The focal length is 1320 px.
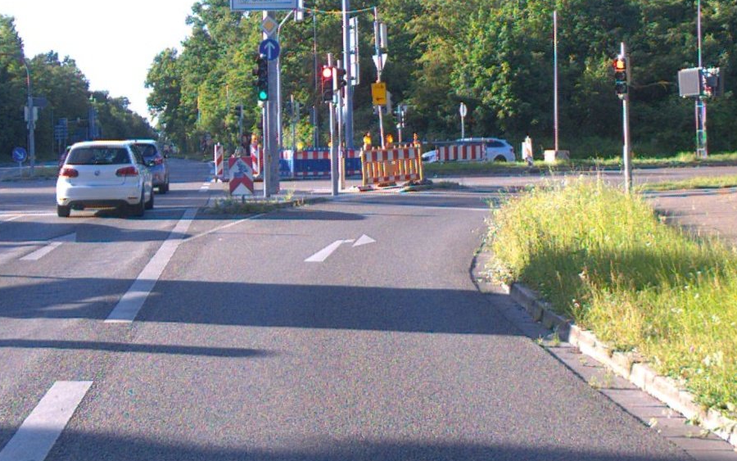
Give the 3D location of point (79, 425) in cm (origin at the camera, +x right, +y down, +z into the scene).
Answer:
(-159, 102, 725)

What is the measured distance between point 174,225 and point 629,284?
1370 cm

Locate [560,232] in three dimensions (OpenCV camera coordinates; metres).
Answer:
(2.16, 0.01, 15.13)

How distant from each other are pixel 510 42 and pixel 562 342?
7081 cm

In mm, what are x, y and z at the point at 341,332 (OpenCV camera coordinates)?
(-220, 793, 10895)

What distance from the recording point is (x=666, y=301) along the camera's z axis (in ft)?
33.9

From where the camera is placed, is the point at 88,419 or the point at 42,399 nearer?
the point at 88,419

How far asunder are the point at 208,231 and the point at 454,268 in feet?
24.2

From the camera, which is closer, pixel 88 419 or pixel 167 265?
pixel 88 419

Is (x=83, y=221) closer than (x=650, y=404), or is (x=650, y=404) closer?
(x=650, y=404)

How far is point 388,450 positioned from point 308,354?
119 inches

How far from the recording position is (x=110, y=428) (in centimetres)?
715

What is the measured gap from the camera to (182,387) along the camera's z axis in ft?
27.4

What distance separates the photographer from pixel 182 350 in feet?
32.3

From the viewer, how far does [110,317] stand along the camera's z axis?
38.8 feet

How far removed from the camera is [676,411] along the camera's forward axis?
285 inches

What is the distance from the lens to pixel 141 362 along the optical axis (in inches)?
373

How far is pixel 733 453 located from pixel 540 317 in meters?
5.31

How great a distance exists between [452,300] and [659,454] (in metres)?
6.50

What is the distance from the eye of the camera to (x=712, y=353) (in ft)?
27.3

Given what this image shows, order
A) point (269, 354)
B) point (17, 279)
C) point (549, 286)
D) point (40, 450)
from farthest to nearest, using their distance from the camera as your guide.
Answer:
1. point (17, 279)
2. point (549, 286)
3. point (269, 354)
4. point (40, 450)

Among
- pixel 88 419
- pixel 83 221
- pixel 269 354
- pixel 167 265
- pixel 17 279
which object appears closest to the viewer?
pixel 88 419

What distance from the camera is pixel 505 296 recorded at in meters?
13.7
